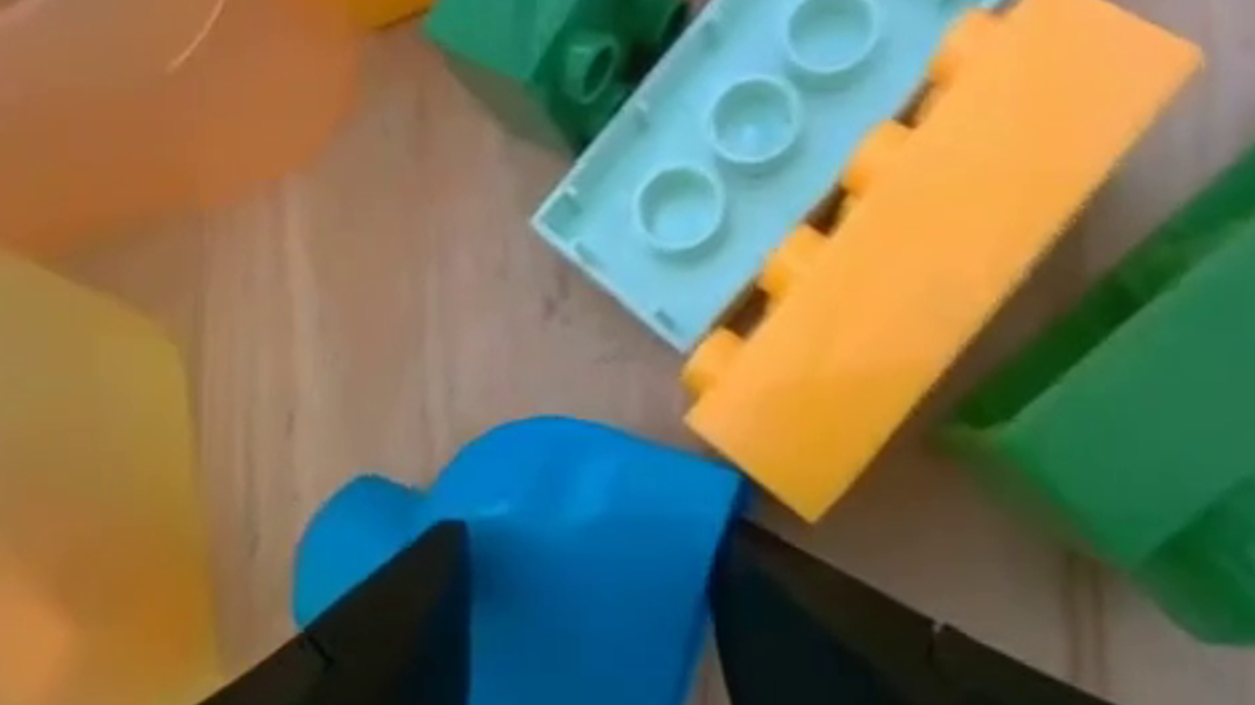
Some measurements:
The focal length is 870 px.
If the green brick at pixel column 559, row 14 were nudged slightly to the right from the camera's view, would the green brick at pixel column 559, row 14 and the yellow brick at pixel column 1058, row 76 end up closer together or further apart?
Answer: closer together
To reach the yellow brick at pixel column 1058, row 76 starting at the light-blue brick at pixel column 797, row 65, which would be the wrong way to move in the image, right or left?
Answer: left
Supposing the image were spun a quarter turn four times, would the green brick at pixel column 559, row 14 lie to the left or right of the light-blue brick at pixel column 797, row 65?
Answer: left
